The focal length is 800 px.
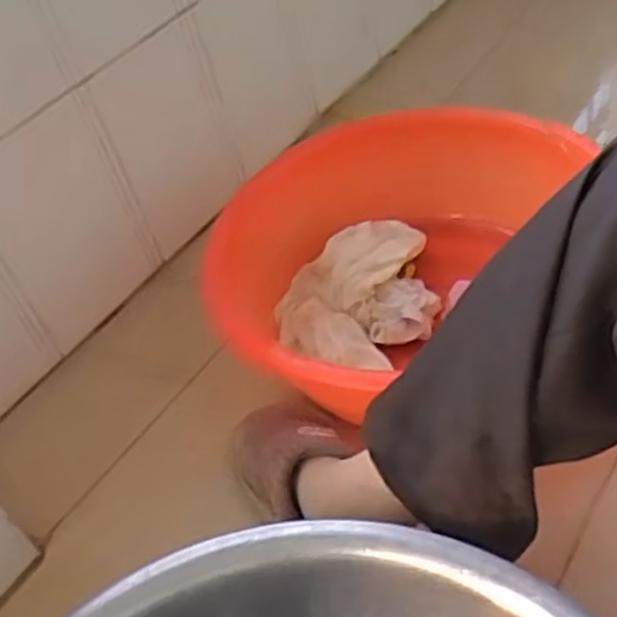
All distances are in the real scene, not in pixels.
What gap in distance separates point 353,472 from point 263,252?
42.1 cm

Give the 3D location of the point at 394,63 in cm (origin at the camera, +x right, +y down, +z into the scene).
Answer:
(17.0, -47.3, 153.1)

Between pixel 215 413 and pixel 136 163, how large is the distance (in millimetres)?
503

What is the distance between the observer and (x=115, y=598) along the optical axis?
25.33 inches

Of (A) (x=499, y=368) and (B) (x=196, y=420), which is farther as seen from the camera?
(B) (x=196, y=420)

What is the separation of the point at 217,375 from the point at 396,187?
0.358m

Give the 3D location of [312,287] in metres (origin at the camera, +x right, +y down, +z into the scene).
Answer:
(0.007, -0.027, 1.023)

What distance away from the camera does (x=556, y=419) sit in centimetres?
55.1

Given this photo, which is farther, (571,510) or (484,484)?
(571,510)

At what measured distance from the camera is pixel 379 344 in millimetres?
971

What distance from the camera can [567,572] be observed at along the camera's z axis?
78.2cm

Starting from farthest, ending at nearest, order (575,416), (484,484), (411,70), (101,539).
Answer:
(411,70), (101,539), (484,484), (575,416)

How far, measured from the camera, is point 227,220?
1058 millimetres

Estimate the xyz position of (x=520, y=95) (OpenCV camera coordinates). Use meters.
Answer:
(0.459, -0.459, 1.685)

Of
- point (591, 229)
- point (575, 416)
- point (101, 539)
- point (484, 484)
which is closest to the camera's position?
point (591, 229)

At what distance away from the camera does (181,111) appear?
1.249 metres

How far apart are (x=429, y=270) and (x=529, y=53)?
2.489 feet

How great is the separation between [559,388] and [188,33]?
2.743ft

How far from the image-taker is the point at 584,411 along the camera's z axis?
54.3 cm

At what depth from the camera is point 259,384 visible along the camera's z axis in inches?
37.55

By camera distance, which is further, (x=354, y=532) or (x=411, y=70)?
(x=411, y=70)

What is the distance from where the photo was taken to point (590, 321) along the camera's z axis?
1.603 feet

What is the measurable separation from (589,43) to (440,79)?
383 mm
